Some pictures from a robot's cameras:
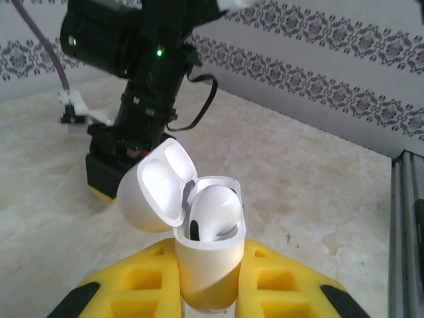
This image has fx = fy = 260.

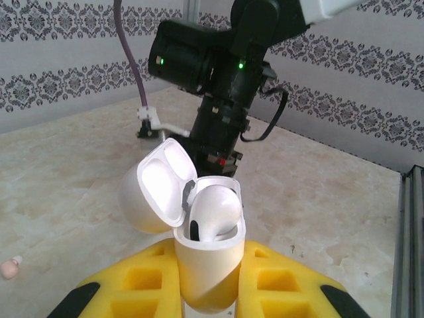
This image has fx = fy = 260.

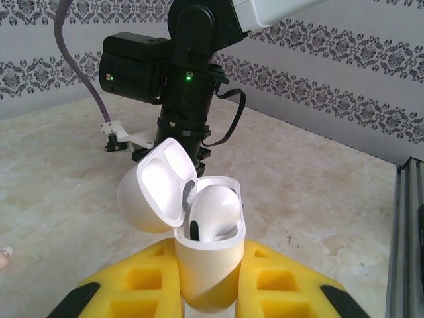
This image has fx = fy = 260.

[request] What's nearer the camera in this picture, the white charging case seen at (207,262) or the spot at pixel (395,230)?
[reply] white charging case seen at (207,262)
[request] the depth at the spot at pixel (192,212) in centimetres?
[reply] 7.6
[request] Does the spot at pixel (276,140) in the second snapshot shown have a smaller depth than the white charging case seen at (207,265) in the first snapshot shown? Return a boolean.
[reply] False
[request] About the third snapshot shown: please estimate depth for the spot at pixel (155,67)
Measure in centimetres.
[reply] 28.1
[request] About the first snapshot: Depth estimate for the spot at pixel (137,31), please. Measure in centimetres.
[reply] 25.4
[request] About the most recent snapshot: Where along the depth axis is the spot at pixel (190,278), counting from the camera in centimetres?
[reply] 7.1
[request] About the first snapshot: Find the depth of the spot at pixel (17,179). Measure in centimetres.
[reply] 35.8
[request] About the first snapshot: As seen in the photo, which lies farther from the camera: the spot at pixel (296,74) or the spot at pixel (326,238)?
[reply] spot at pixel (296,74)
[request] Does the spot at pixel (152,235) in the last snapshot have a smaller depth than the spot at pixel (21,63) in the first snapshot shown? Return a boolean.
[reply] True
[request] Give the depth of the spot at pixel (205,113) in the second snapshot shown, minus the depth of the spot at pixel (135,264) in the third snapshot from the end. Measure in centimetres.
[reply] 22.6
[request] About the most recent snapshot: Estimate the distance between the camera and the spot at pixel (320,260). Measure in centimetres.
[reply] 34.8
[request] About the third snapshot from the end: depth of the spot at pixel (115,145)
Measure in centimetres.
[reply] 26.9
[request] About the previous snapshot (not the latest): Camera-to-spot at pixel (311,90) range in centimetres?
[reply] 71.0
